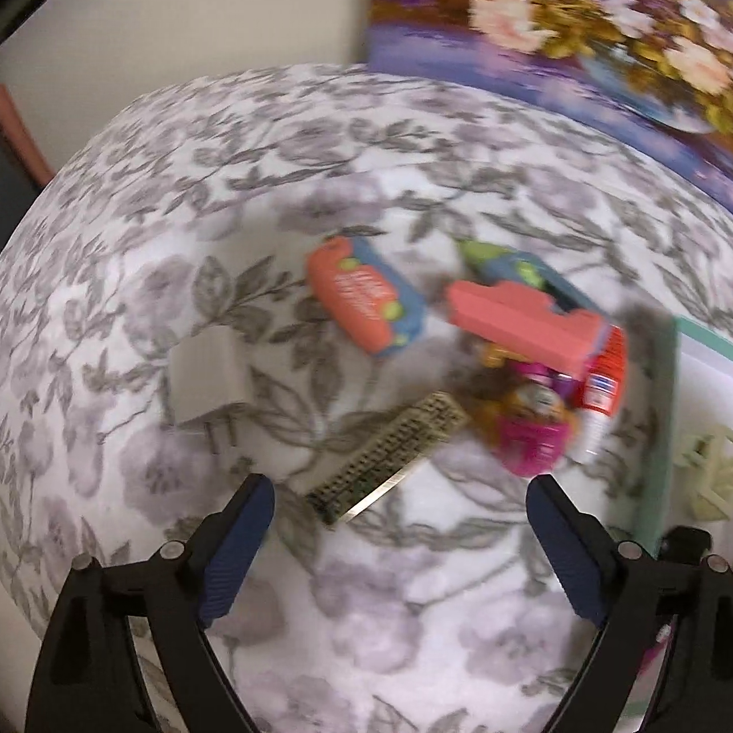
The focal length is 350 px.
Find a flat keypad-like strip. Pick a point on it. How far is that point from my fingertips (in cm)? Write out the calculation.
Where the fingertips would meet: pixel (397, 474), depth: about 13.1 cm
Flat keypad-like strip: pixel (388, 457), depth: about 14.9 cm
Ahead = object depth - fingertip depth = 14.9 - 13.1 = 1.8 cm
Right of the fingertips: about -0.4 cm
Down from the fingertips: about -0.3 cm
Distance = sqrt(ahead^2 + right^2 + down^2) = sqrt(1.8^2 + (-0.4)^2 + (-0.3)^2) = 1.9 cm
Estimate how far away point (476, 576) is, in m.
0.15
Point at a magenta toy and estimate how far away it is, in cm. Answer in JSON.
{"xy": [531, 442], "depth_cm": 13.2}
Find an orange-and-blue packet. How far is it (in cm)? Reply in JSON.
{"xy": [363, 294], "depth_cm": 16.6}
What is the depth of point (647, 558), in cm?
6.1
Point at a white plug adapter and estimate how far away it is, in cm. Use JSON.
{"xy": [209, 383], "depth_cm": 14.8}
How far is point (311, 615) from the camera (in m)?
0.14
